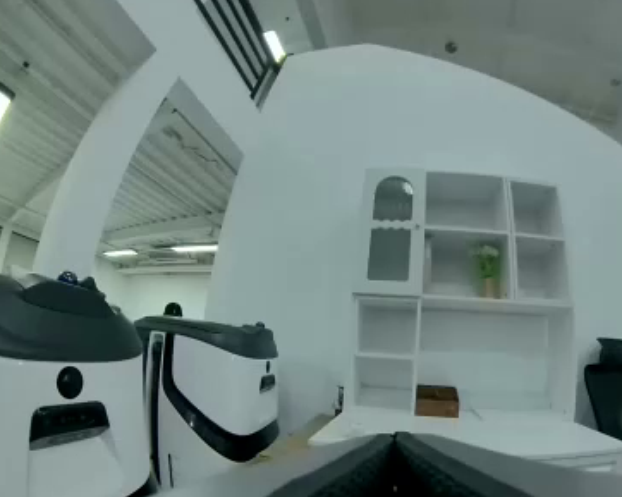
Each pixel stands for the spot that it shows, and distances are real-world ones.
d(the point at (x=157, y=267), the point at (x=425, y=343))	477cm
estimated depth of the point at (x=425, y=343)	109cm
the point at (x=157, y=267) depth from viewpoint	458cm
the point at (x=284, y=368) distance from viewpoint	130cm
